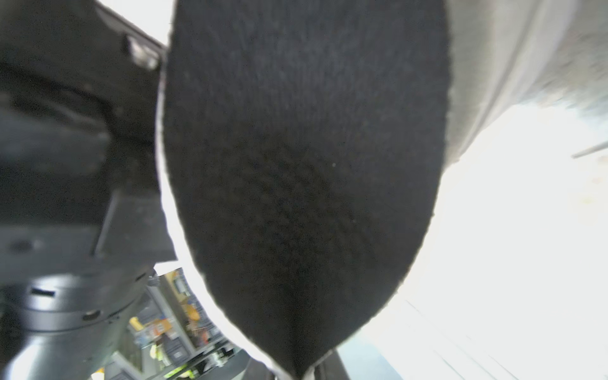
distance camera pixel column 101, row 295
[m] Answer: Roughly 0.10 m from the viewpoint.
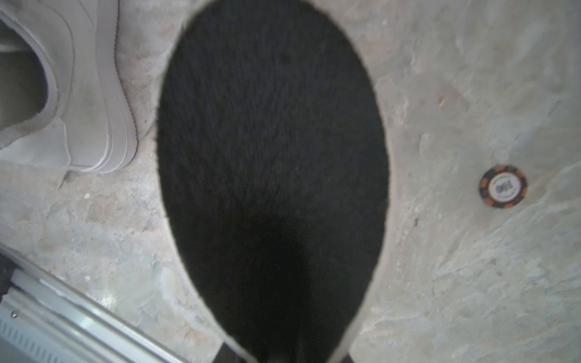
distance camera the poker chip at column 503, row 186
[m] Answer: Roughly 0.21 m from the viewpoint.
